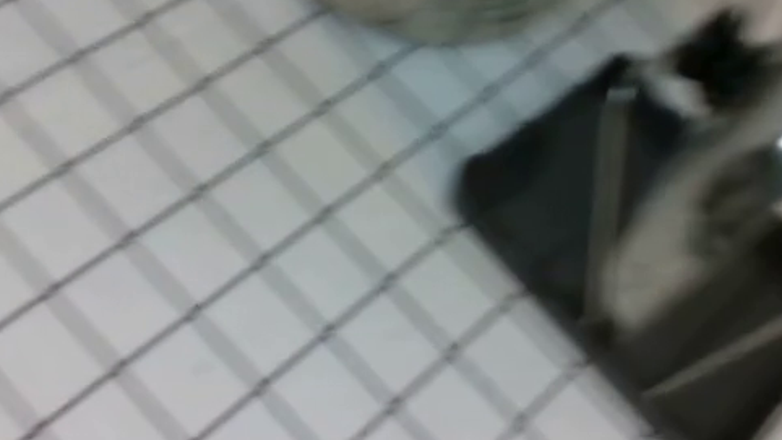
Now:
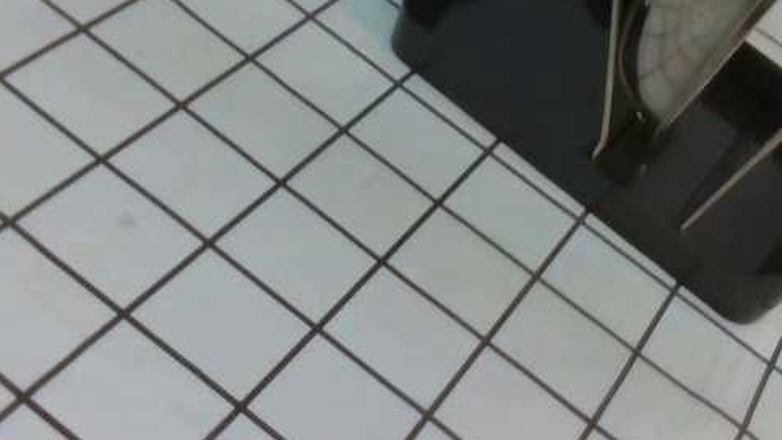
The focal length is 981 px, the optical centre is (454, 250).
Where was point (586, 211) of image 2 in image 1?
[586, 362]
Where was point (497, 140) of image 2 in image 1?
[525, 290]
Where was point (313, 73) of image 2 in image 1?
[375, 229]
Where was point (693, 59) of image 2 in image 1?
[641, 315]
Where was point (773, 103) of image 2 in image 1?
out of view
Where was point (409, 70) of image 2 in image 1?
[463, 221]
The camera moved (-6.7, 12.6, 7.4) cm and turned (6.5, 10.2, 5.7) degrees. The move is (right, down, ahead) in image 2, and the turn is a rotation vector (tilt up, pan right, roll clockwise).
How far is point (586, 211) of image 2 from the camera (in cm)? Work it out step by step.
Match in image 1: (586, 362)
Lens distortion: small
With the camera's turn undone = (586, 362) rotated by (-6.5, -10.2, -5.7) degrees = (428, 470)
Parallax in y = 470 − 211 = 259 px
Pixels from centre = 470 − 250 = 220 px
Depth = (focal length × move down − pixels from centre × move ahead) / parallax = (981 × 12.6 − 220 × 7.4) / 259 = (12360.6 − 1628) / 259 = 10732.6 / 259 = 41.4 cm
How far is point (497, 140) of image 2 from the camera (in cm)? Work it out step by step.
Match in image 1: (525, 290)
Lens distortion: small
With the camera's turn undone = (525, 290) rotated by (-6.5, -10.2, -5.7) degrees = (359, 404)
Parallax in y = 404 − 140 = 264 px
Pixels from centre = 404 − 250 = 154 px
Depth = (focal length × move down − pixels from centre × move ahead) / parallax = (981 × 12.6 − 154 × 7.4) / 264 = (12360.6 − 1139.6) / 264 = 11221 / 264 = 42.5 cm
